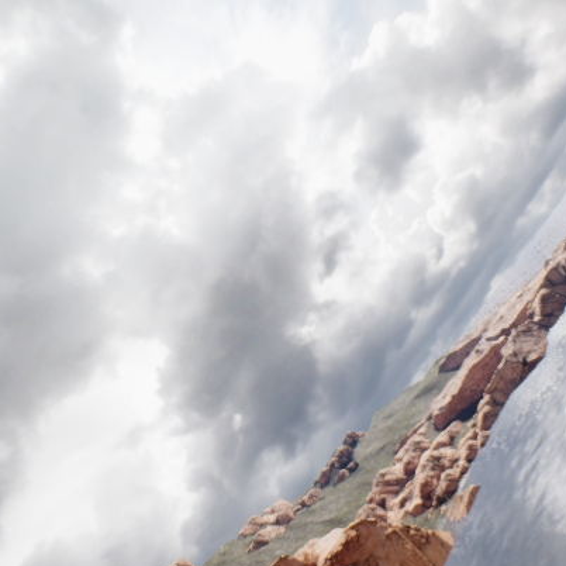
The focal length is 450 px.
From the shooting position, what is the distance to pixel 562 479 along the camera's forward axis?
79752 mm

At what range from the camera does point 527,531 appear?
7868cm

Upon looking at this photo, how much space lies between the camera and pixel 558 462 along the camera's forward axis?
8545 centimetres

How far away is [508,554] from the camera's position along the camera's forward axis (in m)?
79.2

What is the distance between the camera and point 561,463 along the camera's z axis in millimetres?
84023
